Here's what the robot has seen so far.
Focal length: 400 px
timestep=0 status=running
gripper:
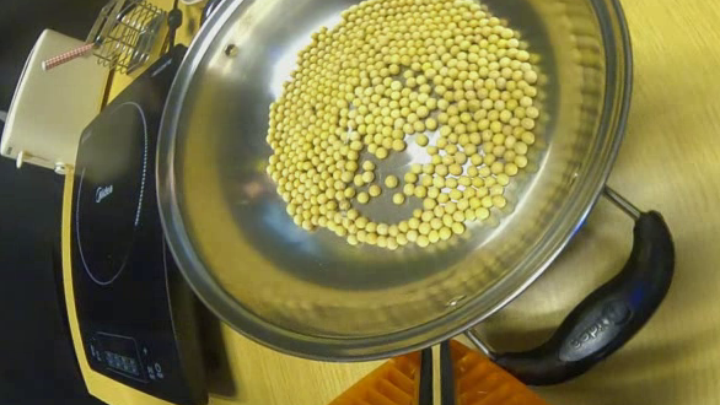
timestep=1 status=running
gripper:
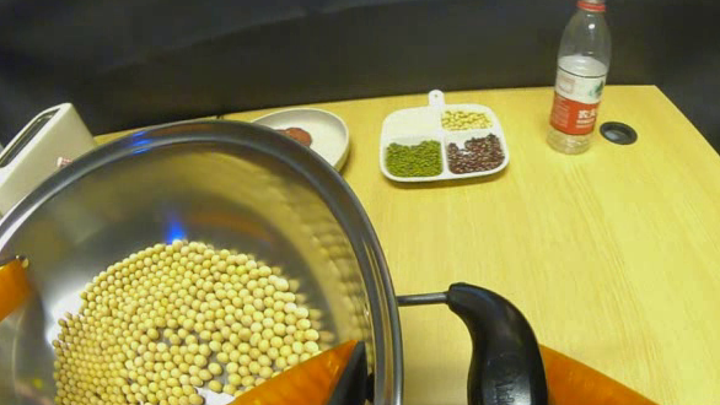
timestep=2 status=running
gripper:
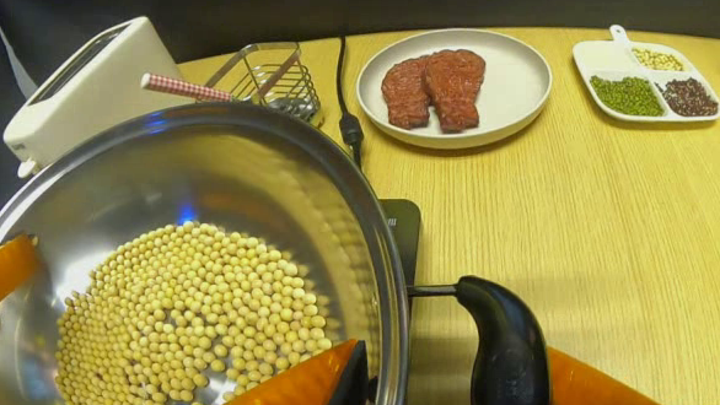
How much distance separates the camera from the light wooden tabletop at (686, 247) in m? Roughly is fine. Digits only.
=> 0.23
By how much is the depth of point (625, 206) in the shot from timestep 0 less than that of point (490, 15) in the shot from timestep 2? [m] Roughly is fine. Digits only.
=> 0.31
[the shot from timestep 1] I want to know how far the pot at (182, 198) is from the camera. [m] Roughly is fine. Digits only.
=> 0.22
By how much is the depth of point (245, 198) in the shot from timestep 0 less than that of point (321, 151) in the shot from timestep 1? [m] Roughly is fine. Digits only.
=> 0.30
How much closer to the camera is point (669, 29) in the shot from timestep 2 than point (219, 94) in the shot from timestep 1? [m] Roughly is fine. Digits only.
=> 0.25
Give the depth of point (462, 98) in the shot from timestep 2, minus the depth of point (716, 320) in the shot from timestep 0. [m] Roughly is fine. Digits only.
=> 0.25
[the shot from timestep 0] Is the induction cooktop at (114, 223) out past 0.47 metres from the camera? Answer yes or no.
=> No.
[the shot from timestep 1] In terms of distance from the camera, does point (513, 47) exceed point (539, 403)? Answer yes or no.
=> Yes.
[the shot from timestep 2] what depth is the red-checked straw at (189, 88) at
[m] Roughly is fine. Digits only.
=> 0.30
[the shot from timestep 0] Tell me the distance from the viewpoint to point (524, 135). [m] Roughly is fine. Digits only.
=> 0.17
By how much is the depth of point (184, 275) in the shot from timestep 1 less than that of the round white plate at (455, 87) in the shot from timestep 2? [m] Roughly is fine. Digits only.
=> 0.17
